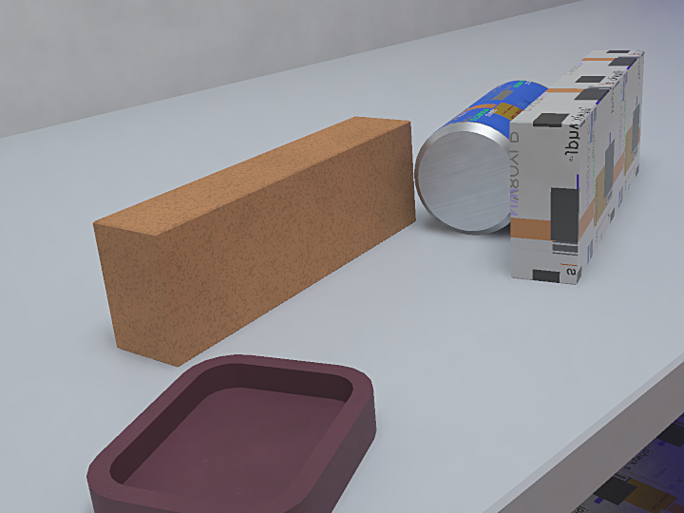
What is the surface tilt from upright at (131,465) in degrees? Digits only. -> 0
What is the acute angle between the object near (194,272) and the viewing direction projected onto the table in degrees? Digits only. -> 37
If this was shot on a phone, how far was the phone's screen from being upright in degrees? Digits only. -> 22
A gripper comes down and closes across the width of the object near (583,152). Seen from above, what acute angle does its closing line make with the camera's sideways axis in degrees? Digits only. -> 28
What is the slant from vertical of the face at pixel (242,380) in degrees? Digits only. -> 0
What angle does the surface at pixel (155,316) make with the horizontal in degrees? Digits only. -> 90
